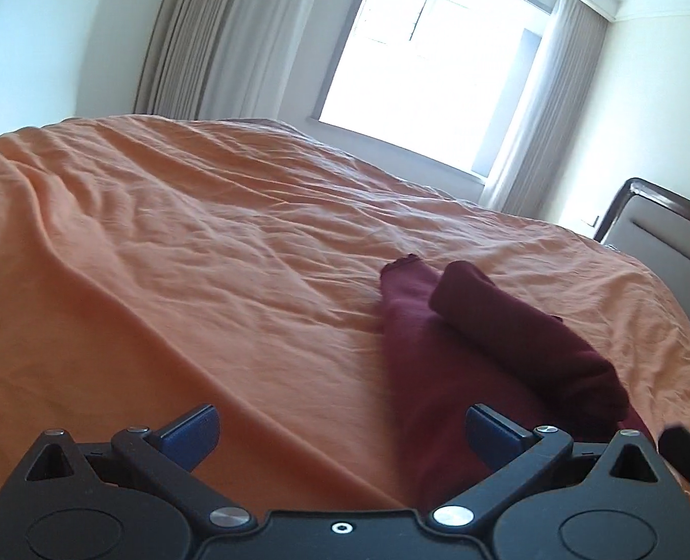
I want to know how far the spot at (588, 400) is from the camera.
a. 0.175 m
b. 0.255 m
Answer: a
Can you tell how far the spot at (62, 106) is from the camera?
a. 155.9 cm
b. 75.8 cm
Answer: a
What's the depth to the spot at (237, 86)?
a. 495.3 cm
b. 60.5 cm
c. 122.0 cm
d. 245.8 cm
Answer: d
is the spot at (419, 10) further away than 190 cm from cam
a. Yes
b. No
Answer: a
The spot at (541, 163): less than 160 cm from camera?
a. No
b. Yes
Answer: a
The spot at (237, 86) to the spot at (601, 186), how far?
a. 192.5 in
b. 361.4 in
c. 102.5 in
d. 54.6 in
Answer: c
